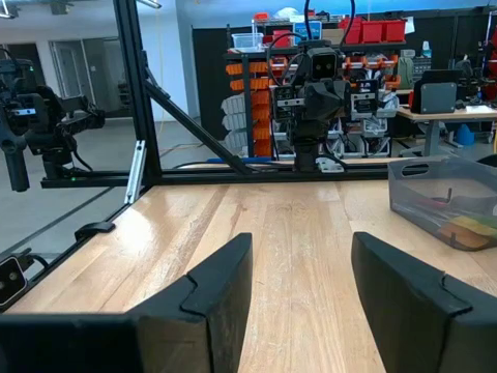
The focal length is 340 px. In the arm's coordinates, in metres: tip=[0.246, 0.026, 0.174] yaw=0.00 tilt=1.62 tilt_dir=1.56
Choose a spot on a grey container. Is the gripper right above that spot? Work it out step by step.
Grey container: pixel (466, 200)
Spot straight below the gripper: below the image
Gap right in the image ≈ 0.238 m
Gap up in the image ≈ 0.311 m
Image right, in the arm's axes = (cos(yaw), sin(yaw)) = (cos(0.00), sin(0.00)) = (1.000, 0.000)
Image up, in the arm's axes = (-sin(yaw), cos(yaw)) = (0.000, 1.000)
Move = gap right × image right + gap up × image up = 0.238 × (1.000, 0.000) + 0.311 × (0.000, 1.000) = (0.238, 0.311) m
Target = tip + move = (0.246, 0.026) + (0.238, 0.311) = (0.484, 0.337) m
Distance to move = √(0.238² + 0.311²) = 0.392 m
Lined up (within 0.02 m)? 0.392 ≥ 0.02, so no
